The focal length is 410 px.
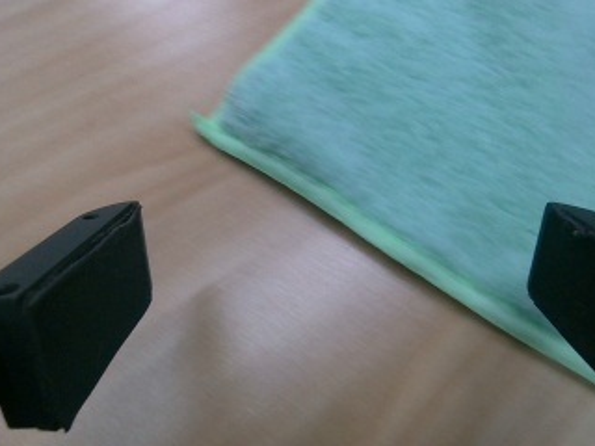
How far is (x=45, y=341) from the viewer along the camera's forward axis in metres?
0.060

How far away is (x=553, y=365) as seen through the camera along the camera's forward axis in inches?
4.29

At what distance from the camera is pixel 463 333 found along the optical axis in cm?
11.4

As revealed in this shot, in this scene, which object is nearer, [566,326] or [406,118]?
[566,326]

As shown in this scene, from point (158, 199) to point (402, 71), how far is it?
0.338 ft

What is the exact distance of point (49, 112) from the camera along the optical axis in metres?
0.156

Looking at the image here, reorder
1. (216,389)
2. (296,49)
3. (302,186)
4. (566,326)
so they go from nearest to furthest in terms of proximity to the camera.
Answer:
(566,326), (216,389), (302,186), (296,49)

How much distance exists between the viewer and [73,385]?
0.217 feet

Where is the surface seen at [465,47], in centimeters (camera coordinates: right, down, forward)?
(6.8, -7.1, 16.0)

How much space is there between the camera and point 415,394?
108 mm

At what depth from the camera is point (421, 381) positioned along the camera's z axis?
10.9 centimetres

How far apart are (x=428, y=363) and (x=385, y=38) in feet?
0.415

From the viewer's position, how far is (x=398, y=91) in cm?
15.2

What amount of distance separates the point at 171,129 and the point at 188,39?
0.150 feet

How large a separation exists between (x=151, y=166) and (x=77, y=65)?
0.202 feet

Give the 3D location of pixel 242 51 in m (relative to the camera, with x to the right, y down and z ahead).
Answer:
(-0.022, -0.070, 0.164)

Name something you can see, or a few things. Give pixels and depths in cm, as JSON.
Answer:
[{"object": "cloth", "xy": [478, 112], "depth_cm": 14.6}]

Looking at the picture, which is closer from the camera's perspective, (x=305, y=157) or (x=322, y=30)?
(x=305, y=157)
